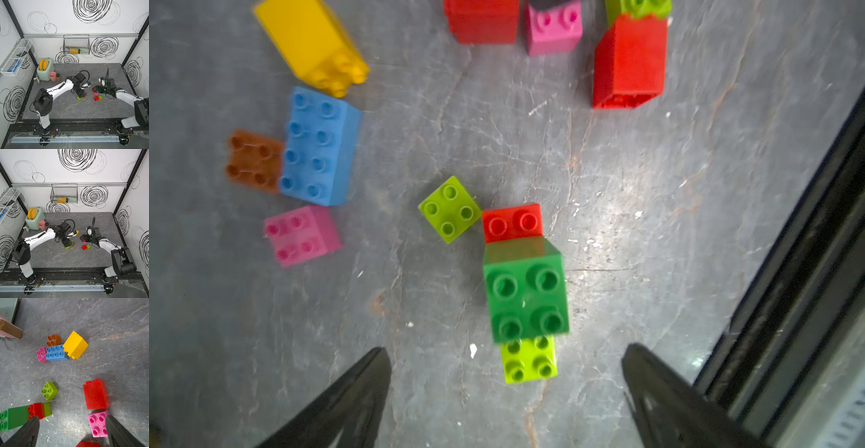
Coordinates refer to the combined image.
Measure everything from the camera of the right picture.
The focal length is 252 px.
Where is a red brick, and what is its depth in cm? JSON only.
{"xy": [482, 19], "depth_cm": 14.7}
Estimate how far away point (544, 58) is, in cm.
17.6
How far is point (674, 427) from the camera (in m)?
0.07
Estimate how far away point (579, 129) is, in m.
0.18
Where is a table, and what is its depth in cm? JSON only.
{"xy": [652, 233], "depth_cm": 19.8}
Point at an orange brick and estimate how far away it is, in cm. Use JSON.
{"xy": [254, 160], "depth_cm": 15.9}
